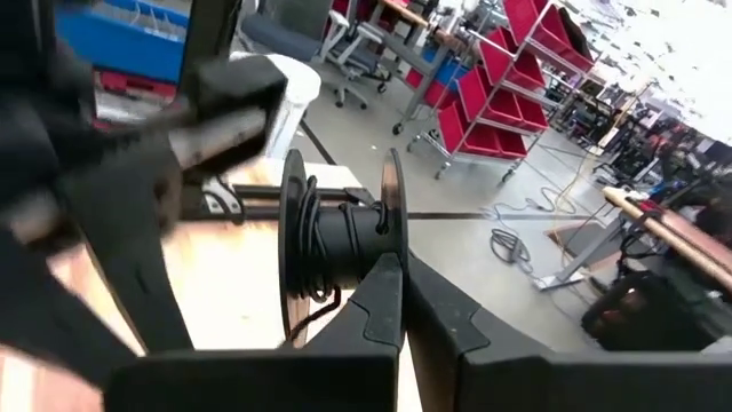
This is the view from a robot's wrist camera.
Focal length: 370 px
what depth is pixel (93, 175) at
0.10 m or so.

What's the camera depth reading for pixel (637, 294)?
It's about 2.13 m away.

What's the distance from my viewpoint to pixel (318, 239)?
0.12 m from the camera.

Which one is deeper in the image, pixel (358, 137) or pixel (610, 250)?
Pixel (358, 137) lies farther out.

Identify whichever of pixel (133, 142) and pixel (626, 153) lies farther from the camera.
pixel (626, 153)

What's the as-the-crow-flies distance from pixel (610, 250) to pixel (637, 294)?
Around 0.44 m, point to point.

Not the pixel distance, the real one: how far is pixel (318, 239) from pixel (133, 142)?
Roughly 0.06 m in a straight line.

